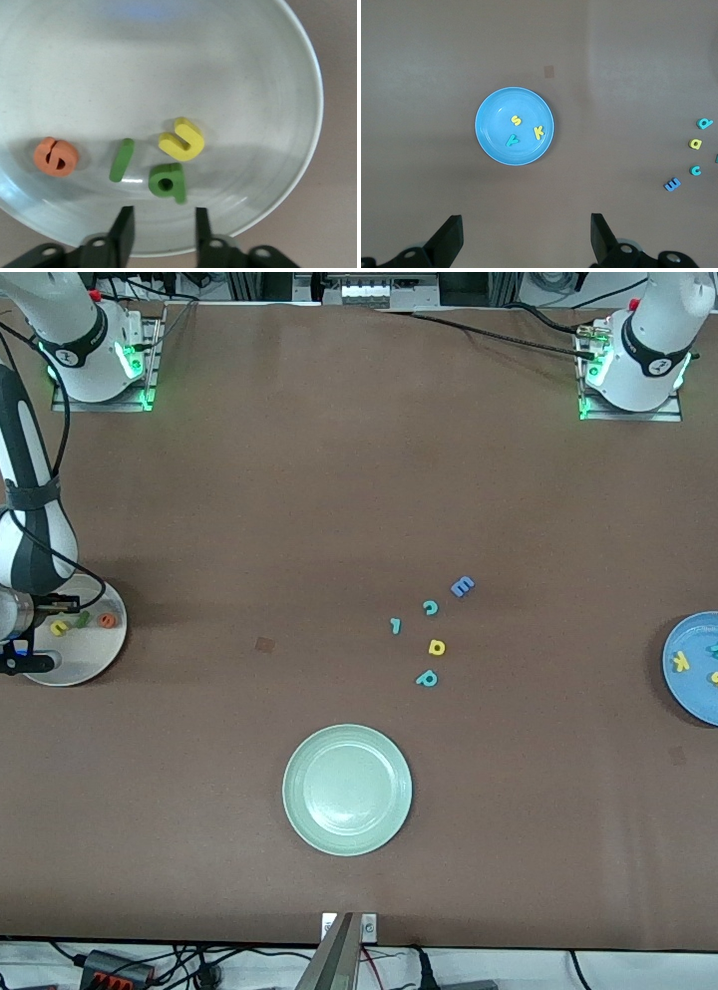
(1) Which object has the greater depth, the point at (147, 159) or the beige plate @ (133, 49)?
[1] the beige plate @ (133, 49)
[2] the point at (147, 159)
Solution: 2
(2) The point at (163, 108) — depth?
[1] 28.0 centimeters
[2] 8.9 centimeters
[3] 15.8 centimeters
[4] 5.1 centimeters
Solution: 3
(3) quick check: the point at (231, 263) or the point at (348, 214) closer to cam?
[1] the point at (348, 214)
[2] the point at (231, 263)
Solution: 2
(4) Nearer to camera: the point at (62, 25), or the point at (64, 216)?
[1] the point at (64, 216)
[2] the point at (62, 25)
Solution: 2
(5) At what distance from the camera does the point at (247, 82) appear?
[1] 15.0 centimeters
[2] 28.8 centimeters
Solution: 1
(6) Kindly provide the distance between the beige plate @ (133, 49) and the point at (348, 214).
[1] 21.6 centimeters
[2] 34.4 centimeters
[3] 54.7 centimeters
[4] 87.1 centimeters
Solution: 1
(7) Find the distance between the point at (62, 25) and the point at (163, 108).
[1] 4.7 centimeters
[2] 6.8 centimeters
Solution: 2
